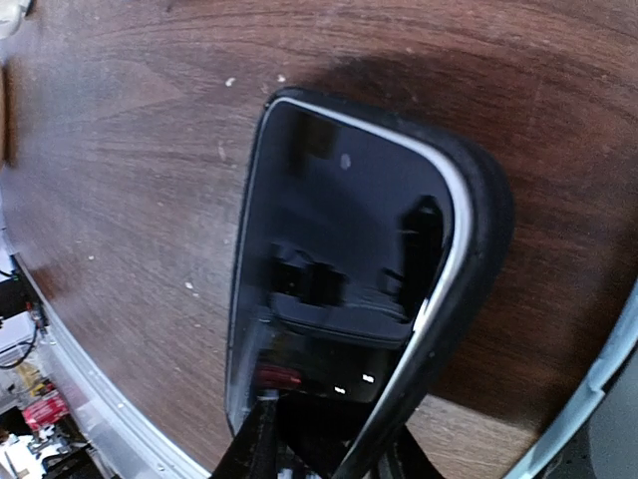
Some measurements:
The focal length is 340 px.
**Let me know whether the black phone case seen at <478, 250> is farther from the camera than 2.7 cm. Return a boolean.**
True

**Let me know whether the point at <545, 382> is farther from the camera than 16 cm. Return a boolean.**
False

**Let me know whether the point at <437, 402> is farther from the camera than 20 cm. Return a boolean.**
False

**Let me know whether the point at <522, 285> is farther from the camera than 10 cm. Return a boolean.**
False

**Let me know whether the point at <284, 83> is farther from the camera than 13 cm. Return a boolean.**
False

**Let me know whether the point at <255, 72> is farther from the camera than 4 cm. Return a boolean.**
True

**Of the point at <103, 205> and the point at <523, 263>, which one is farther from the camera?**
The point at <103, 205>

**distance from the point at <255, 72> to the black phone case seen at <478, 250>?**
About 8.5 cm

